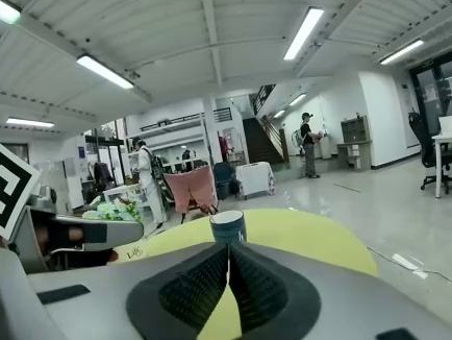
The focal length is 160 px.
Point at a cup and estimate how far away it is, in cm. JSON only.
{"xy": [228, 226], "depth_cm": 32.6}
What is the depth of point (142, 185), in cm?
275.6
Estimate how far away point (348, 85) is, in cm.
355.8
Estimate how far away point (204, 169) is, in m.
2.261
